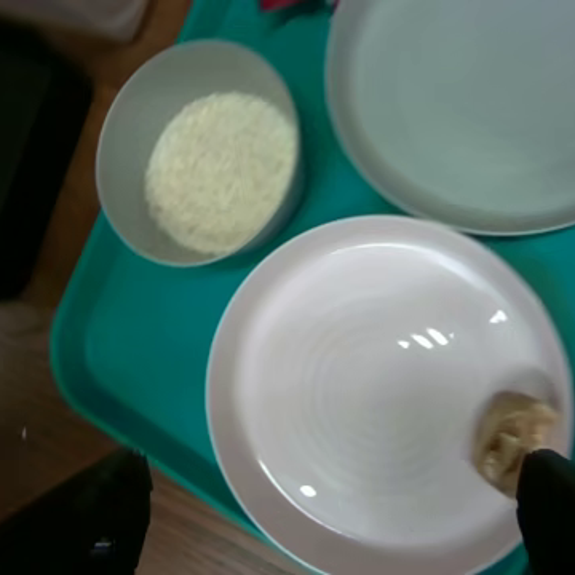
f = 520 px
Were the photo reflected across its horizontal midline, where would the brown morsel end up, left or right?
right
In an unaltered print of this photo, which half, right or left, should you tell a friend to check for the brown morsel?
right
